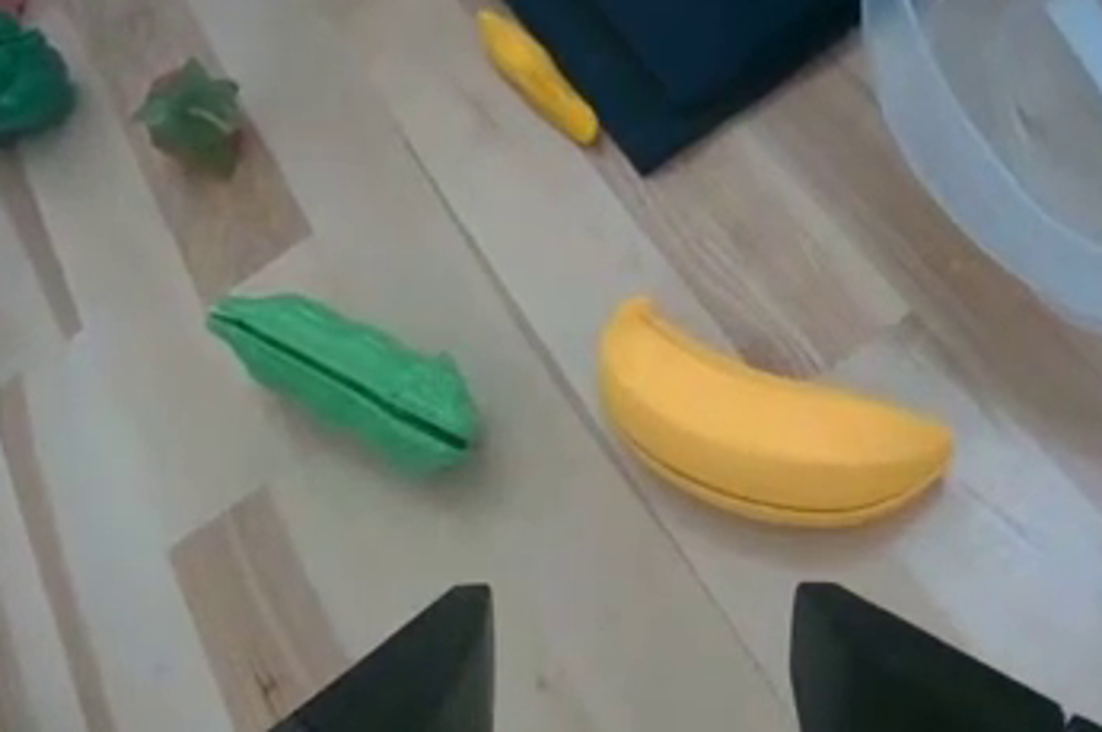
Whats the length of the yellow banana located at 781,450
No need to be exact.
It's 8 cm long.
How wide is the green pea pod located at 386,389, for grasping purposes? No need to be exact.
Roughly 3 cm.
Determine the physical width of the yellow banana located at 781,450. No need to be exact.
I'd put it at 3 cm.
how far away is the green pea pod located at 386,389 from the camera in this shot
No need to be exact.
Its depth is about 29 cm.
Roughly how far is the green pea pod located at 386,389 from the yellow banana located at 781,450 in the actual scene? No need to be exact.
11 cm or so.
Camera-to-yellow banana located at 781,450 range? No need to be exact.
Roughly 25 cm from the viewpoint.
